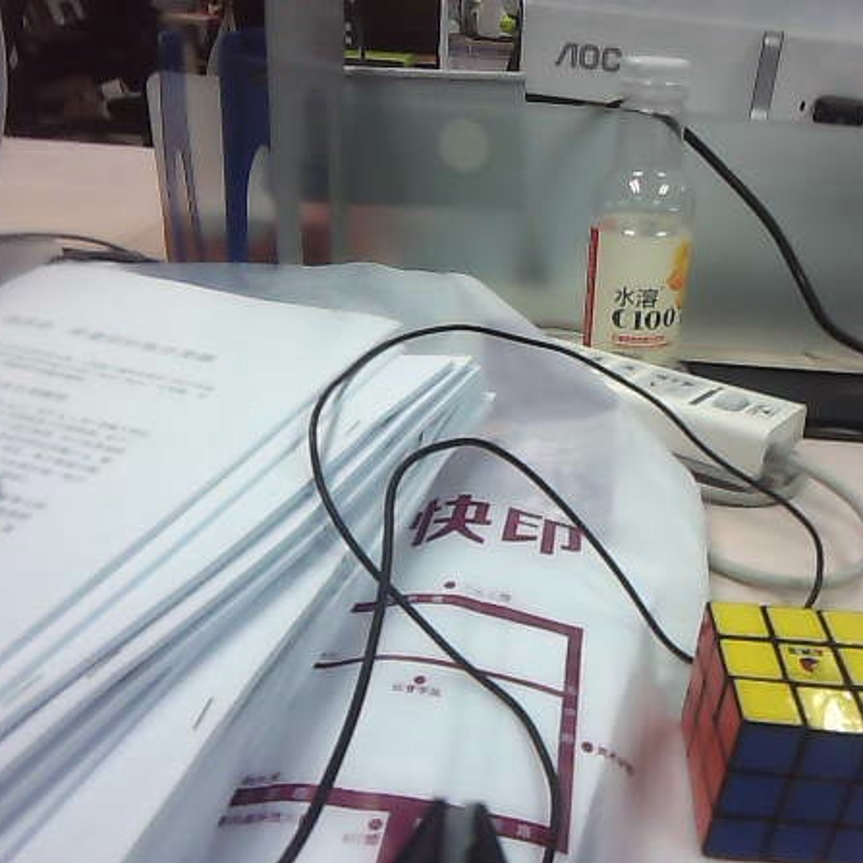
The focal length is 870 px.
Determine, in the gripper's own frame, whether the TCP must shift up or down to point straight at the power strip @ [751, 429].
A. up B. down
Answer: B
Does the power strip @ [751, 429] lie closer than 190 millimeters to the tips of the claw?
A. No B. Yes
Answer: A
